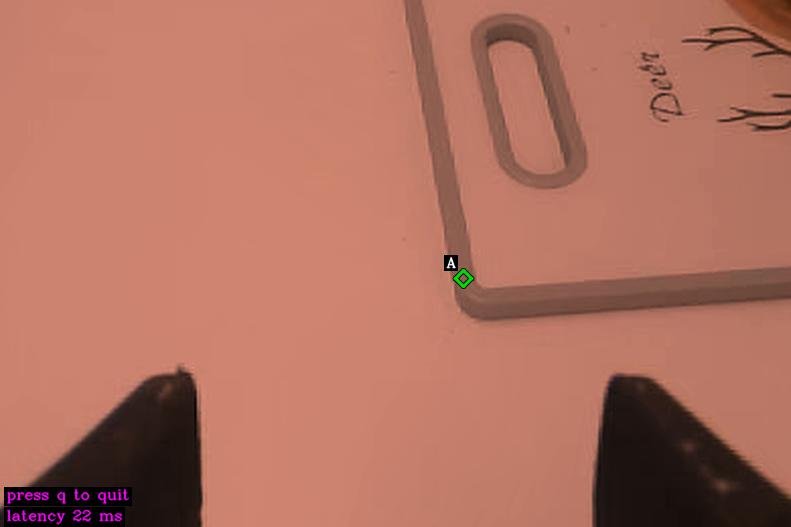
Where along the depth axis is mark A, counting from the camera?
~398 mm.

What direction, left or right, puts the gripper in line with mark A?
Right.

